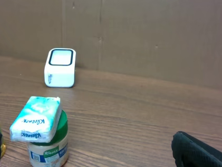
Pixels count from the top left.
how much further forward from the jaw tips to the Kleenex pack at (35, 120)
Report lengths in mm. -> 103mm
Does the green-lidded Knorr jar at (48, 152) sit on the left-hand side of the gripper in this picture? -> Yes
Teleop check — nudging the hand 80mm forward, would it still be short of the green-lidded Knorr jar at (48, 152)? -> Yes
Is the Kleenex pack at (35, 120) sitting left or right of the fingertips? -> Left
